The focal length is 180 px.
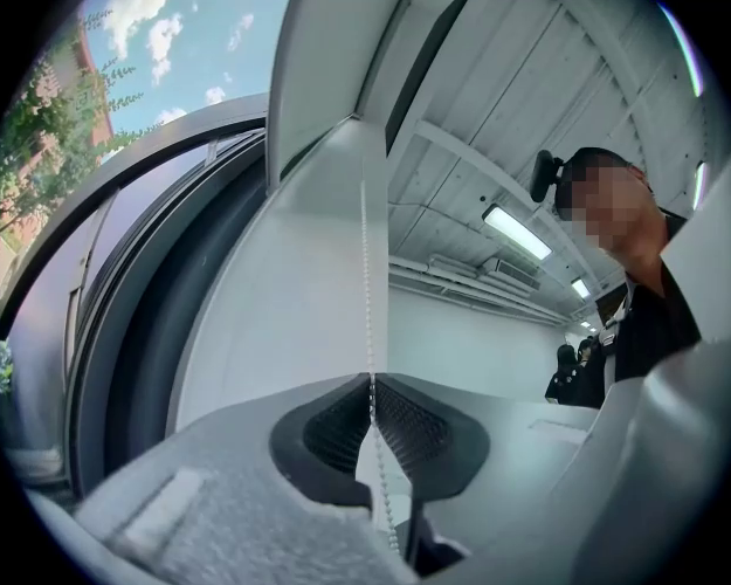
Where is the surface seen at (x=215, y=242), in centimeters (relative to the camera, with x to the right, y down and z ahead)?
(-18.2, -5.9, 17.2)

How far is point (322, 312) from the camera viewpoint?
8.26 inches

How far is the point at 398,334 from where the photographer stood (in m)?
1.948

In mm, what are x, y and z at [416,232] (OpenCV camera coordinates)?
(566, -664, 1838)

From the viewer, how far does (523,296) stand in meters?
2.359

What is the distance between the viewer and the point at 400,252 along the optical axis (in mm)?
2130

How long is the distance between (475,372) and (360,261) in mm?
2618

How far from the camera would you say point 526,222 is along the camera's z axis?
1465 mm

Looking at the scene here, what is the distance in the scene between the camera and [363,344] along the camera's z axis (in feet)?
0.674

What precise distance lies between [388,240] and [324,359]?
1957mm

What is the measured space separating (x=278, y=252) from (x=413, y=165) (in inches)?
59.03

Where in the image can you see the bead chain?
(366, 257)

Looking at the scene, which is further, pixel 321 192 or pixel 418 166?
pixel 418 166

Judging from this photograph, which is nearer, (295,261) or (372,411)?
(372,411)

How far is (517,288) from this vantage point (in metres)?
2.221

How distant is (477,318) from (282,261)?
10.003ft

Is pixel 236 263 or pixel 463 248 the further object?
pixel 463 248

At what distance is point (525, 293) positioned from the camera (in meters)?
2.303
